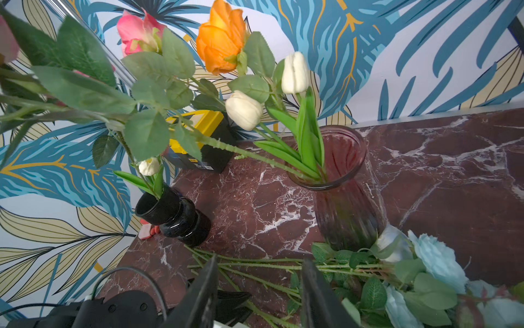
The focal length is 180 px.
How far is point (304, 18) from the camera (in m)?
0.420
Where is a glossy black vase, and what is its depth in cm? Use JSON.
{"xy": [181, 218], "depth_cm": 47.9}
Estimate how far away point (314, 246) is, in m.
0.338
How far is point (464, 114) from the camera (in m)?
0.401
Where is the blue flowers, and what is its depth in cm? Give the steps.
Location: (436, 261)
Edges: (429, 272), (447, 246)
Apparent span = √((447 − 429)² + (272 − 246)²) = 32 px
Physical span ≈ 3.8 cm
Distance from the camera = focal length × physical span / apparent span = 180 × 3.8 / 32 = 21.4 cm
